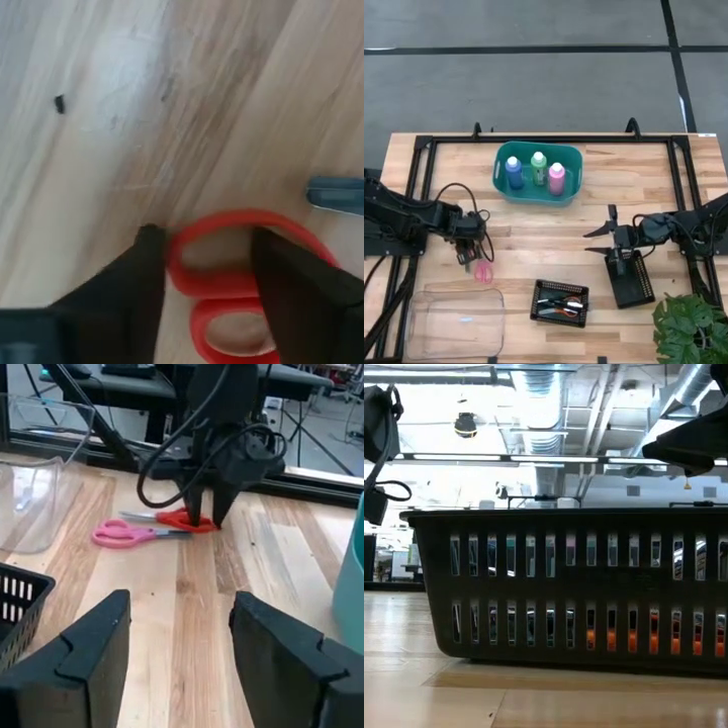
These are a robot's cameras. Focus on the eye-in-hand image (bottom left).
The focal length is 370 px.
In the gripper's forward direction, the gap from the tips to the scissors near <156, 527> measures 0.36 meters.
